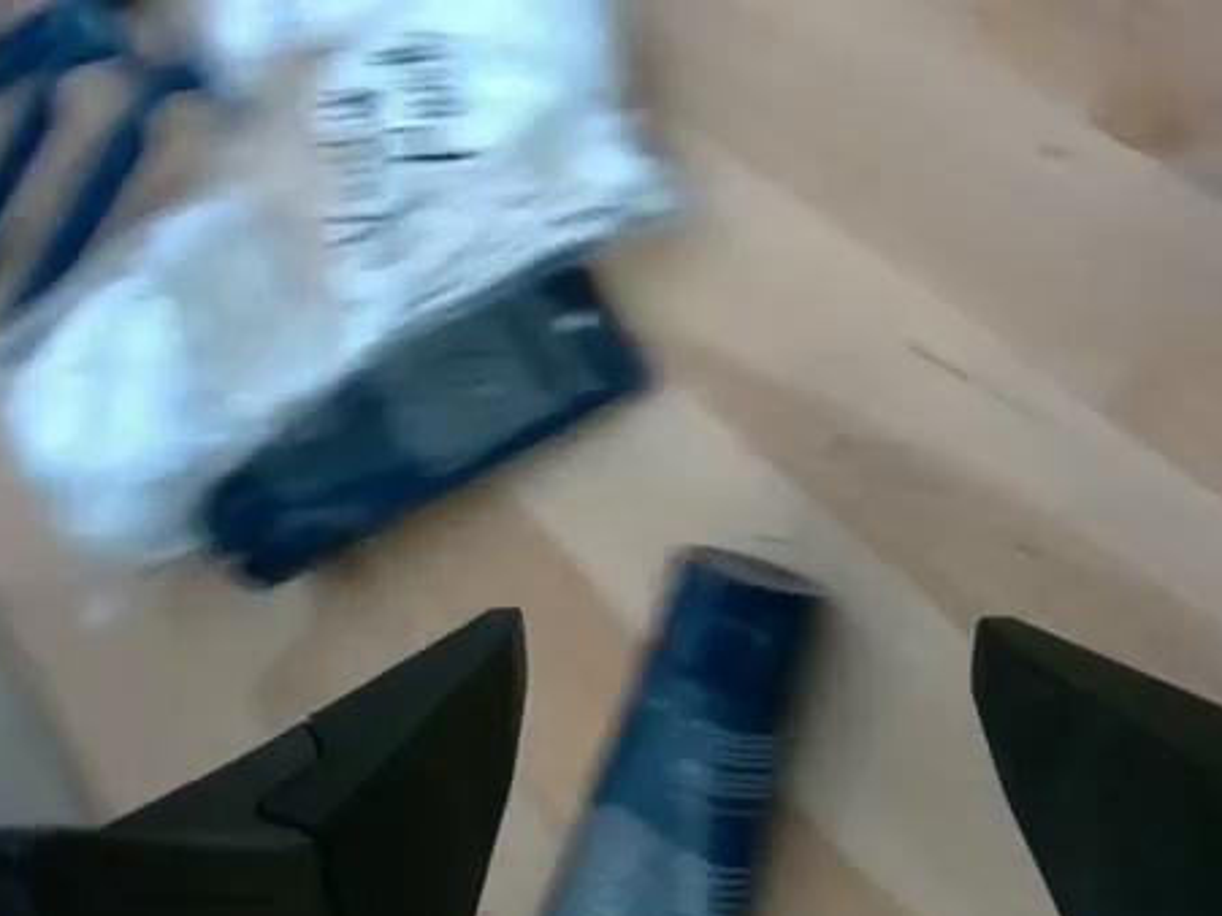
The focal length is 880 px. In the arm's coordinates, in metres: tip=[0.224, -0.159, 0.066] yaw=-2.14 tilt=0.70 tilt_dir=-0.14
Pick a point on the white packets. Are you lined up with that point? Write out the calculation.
White packets: pixel (340, 220)
Going straight down, the gripper lands at: (837, 684)
Gap right in the picture ≈ -0.108 m
Gap up in the picture ≈ 0.109 m
Picture right, in the arm's axes = (cos(yaw), sin(yaw)) = (cos(-2.14), sin(-2.14)) = (-0.539, -0.842)
Picture up, in the arm's axes = (-sin(yaw), cos(yaw)) = (0.842, -0.539)
Move = gap right · picture right + gap up · picture up = -0.108 · (-0.539, -0.842) + 0.109 · (0.842, -0.539) = (0.150, 0.032) m
Target = tip + move = (0.224, -0.159) + (0.150, 0.032) = (0.374, -0.127) m
Distance to move = √(0.150² + 0.032²) = 0.153 m
Lined up (within 0.02 m)? 0.153 ≥ 0.02, so no
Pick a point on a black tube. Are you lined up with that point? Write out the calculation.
Black tube: pixel (678, 733)
Going straight down, the gripper lands at: (837, 684)
Gap right in the picture ≈ -0.024 m
Gap up in the picture ≈ -0.008 m
Picture right, in the arm's axes = (cos(yaw), sin(yaw)) = (cos(-2.14), sin(-2.14)) = (-0.539, -0.842)
Picture up, in the arm's axes = (-sin(yaw), cos(yaw)) = (0.842, -0.539)
Move = gap right · picture right + gap up · picture up = -0.024 · (-0.539, -0.842) + (-0.008) · (0.842, -0.539) = (0.006, 0.025) m
Target = tip + move = (0.224, -0.159) + (0.006, 0.025) = (0.230, -0.134) m
Distance to move = √(0.006² + 0.025²) = 0.026 m
Lined up (within 0.02 m)? 0.026 ≥ 0.02, so no
